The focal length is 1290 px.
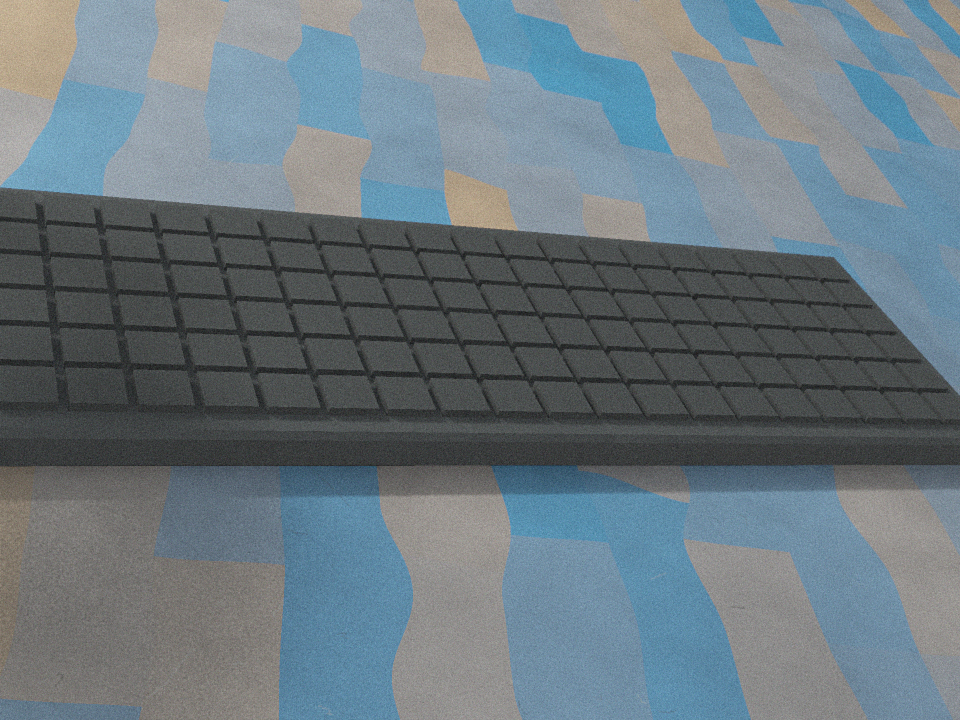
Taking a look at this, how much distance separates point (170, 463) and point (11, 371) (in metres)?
0.051

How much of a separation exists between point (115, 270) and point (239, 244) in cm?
4.9

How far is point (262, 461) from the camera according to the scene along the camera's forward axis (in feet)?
1.264

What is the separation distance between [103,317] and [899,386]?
0.301 metres

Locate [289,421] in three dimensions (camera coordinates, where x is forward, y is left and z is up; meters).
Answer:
(0.387, 0.057, -0.018)

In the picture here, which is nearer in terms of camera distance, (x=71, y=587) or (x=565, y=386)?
(x=71, y=587)

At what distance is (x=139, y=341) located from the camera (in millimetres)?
392

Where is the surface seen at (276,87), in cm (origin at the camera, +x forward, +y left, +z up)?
(60.1, 9.5, 12.7)

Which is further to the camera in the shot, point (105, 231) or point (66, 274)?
point (105, 231)

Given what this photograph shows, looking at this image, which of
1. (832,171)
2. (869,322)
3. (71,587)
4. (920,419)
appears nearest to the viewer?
(71,587)

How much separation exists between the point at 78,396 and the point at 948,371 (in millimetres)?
377

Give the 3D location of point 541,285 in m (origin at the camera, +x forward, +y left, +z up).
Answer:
(0.491, -0.023, 0.028)

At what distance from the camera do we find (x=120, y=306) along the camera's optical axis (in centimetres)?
40.4

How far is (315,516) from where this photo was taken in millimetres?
378

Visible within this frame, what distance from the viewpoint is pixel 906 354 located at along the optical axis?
0.530 meters

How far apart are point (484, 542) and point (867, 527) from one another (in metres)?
0.149

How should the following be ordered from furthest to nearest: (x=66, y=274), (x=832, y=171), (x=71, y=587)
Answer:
(x=832, y=171), (x=66, y=274), (x=71, y=587)

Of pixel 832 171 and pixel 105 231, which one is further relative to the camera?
pixel 832 171

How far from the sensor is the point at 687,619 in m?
0.389

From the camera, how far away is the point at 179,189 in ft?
1.651

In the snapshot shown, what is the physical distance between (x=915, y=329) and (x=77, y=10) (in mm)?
415

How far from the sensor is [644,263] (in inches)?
20.79

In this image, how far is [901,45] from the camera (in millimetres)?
966
